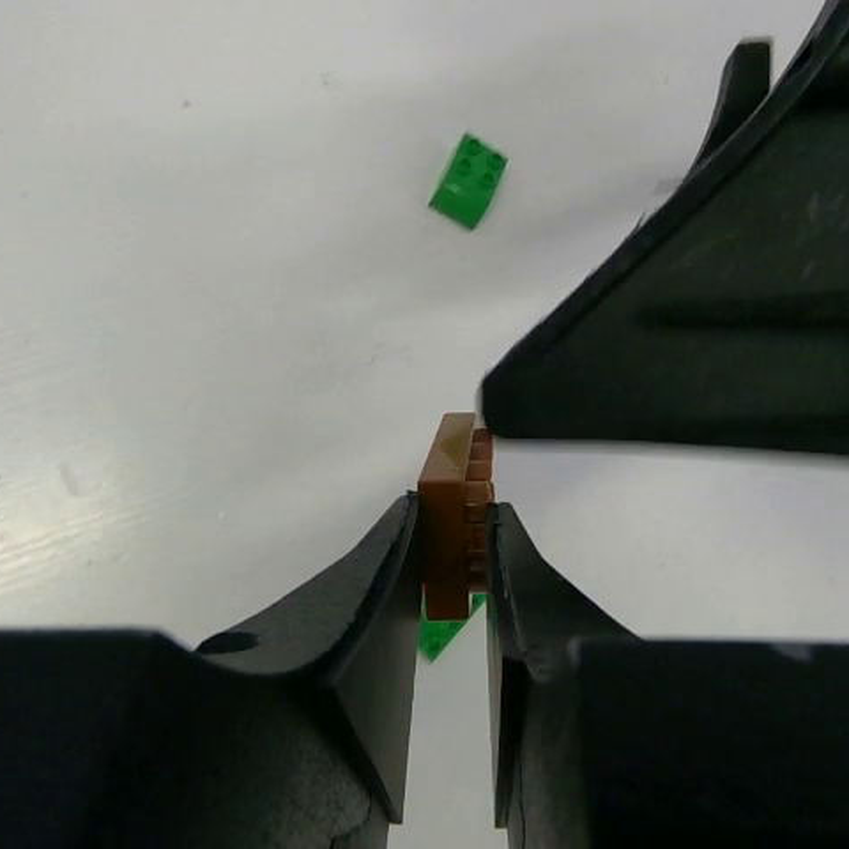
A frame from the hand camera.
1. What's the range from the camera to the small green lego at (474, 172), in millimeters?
About 418 millimeters from the camera.
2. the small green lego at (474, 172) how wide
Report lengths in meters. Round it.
That'd be about 0.03 meters.
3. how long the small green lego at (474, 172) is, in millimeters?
It's about 49 millimeters long.
